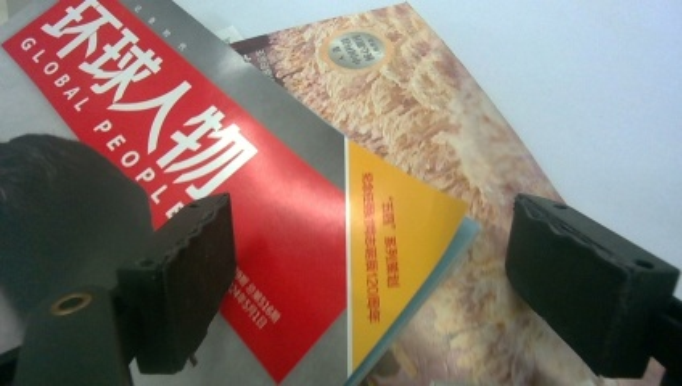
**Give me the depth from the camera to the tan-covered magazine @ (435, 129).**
Roughly 12.7 centimeters from the viewpoint.

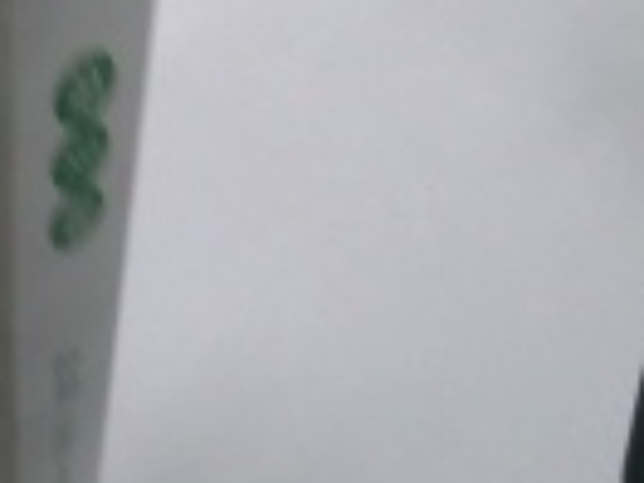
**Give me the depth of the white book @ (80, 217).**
Roughly 9.2 centimeters from the viewpoint.

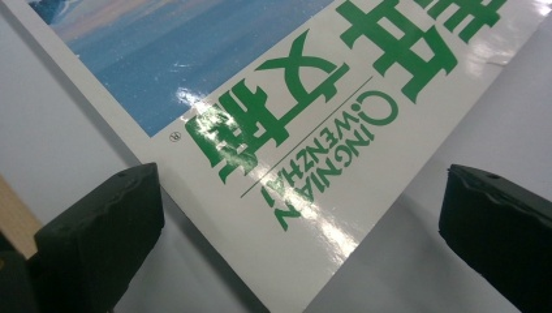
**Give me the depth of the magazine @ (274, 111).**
Roughly 11.2 centimeters from the viewpoint.

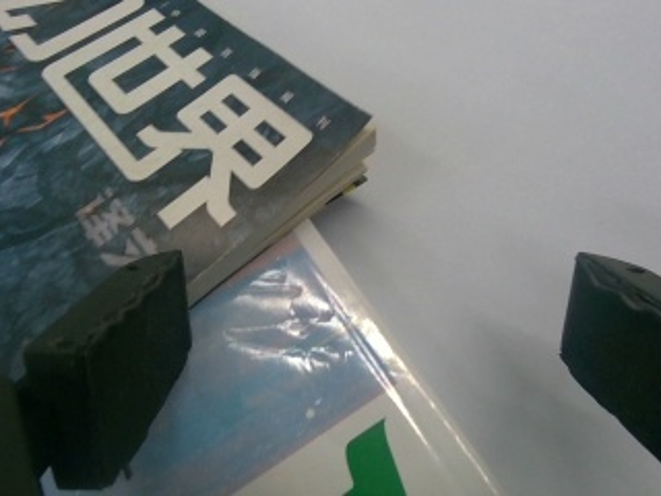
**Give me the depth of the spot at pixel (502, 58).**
Roughly 16.4 centimeters from the viewpoint.

